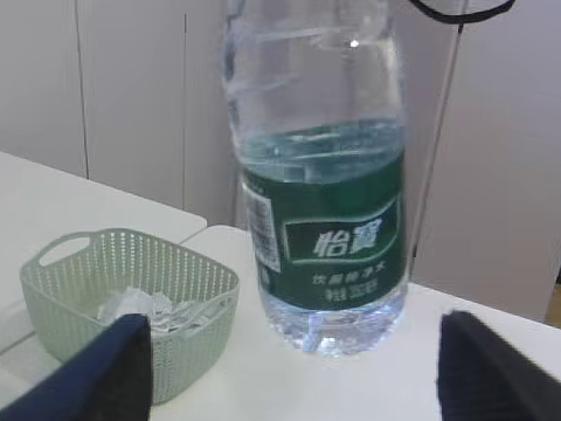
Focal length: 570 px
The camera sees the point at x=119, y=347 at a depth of 101 mm.
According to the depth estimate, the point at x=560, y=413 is 80 mm from the camera.
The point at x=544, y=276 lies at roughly 1638 mm from the camera.
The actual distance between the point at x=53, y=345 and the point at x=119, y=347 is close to 548 mm.
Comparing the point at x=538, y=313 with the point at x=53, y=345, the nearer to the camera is the point at x=53, y=345.
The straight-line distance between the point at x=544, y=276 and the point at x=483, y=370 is 1708 mm.
